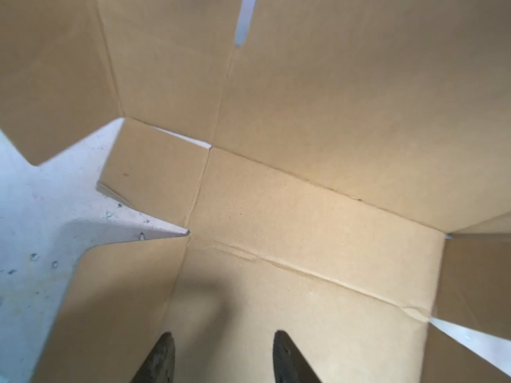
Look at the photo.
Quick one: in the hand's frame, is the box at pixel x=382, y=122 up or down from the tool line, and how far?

up by 7.3 centimeters

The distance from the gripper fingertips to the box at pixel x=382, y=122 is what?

approx. 10.5 centimeters

